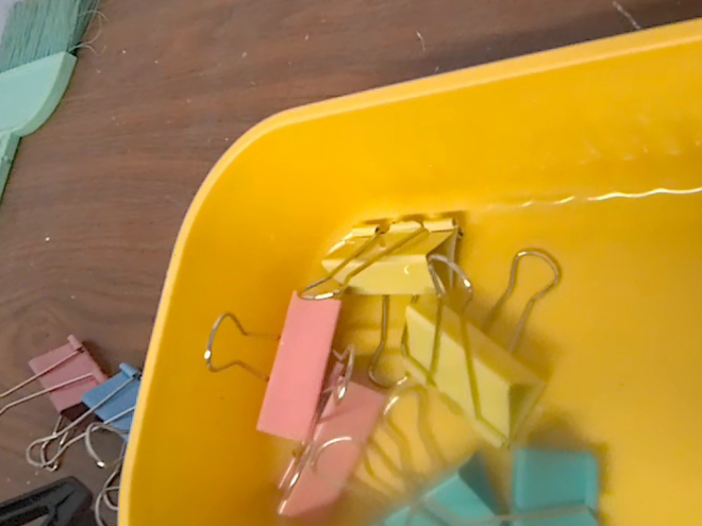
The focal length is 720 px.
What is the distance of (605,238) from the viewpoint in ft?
0.772

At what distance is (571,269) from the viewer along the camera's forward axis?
0.240m

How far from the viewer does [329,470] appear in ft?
0.884

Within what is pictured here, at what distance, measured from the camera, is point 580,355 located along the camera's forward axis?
23.0cm

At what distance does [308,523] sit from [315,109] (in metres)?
0.144

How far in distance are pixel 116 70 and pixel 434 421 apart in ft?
1.182

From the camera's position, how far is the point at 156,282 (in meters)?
0.400

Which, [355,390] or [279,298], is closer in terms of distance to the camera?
[355,390]

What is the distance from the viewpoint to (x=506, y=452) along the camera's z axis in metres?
0.236

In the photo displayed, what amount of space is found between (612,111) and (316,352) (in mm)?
140

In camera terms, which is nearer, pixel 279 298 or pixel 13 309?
pixel 279 298

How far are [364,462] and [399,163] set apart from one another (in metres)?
0.105

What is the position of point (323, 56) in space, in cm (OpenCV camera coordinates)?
(-1.1, -10.0, 36.8)

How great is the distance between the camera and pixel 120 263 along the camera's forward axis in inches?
16.90

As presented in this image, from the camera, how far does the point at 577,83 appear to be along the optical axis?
0.634 ft

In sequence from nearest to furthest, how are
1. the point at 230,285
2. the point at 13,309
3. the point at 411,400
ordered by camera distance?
the point at 411,400, the point at 230,285, the point at 13,309

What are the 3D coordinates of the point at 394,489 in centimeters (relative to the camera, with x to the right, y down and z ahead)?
(1.8, 7.6, 26.1)

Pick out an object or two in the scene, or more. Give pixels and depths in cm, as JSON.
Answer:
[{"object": "green brush", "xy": [26, 91], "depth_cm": 57.6}]
